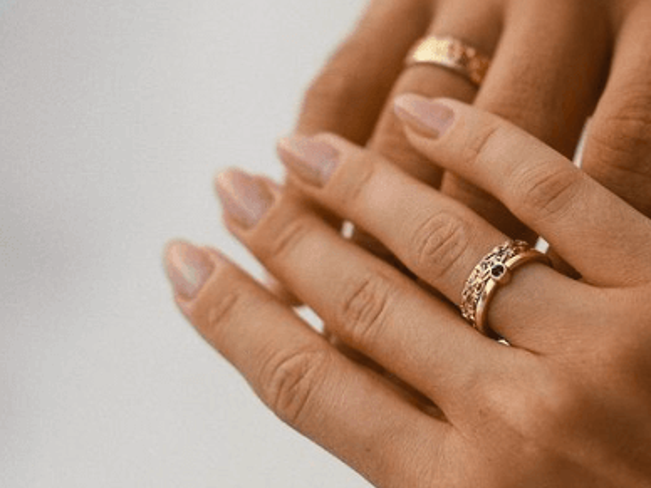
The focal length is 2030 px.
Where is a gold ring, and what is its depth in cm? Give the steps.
Location: (494, 279)
Opposite edges: (463, 317), (524, 242)
Apparent size = √((524 − 463)² + (317 − 242)²) = 97 px
True size ≈ 1.8 cm
Distance = focal length × true size ÷ apparent size = 2030 × 1.8 ÷ 97 = 37.7 cm
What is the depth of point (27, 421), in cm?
49.0
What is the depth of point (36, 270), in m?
0.536
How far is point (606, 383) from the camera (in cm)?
36.2
